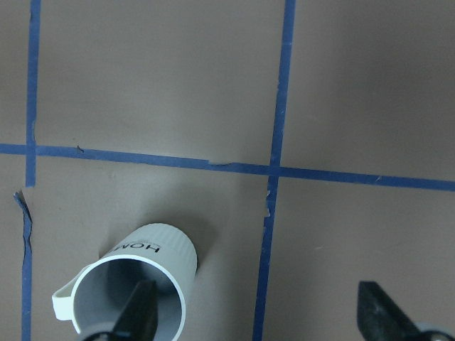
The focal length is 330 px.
Would you say the cup is left or right of the gripper? Answer: Left.
Tell me the along-axis distance from the gripper's tips to the cup. Answer: About 9.1 cm.
